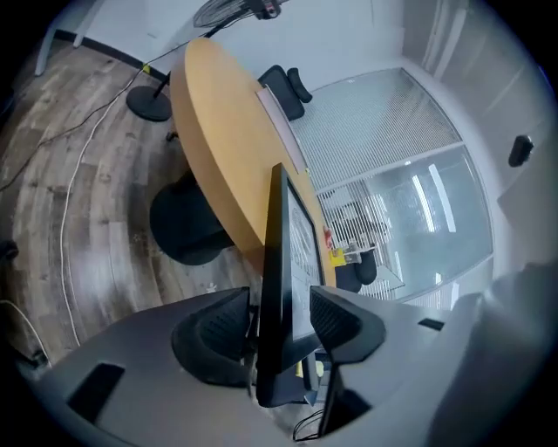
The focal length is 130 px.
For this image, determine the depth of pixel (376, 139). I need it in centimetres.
approx. 84.9 centimeters

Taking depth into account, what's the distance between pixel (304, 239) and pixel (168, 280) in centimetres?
approx. 74.1 centimeters

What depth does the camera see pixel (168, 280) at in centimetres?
approx. 52.0 centimeters

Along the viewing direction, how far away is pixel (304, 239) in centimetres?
approx. 17.7 centimeters

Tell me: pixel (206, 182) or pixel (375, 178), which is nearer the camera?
pixel (206, 182)

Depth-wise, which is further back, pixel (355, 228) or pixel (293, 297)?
pixel (355, 228)

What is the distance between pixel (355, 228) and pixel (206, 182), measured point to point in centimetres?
approx. 110.3 centimeters

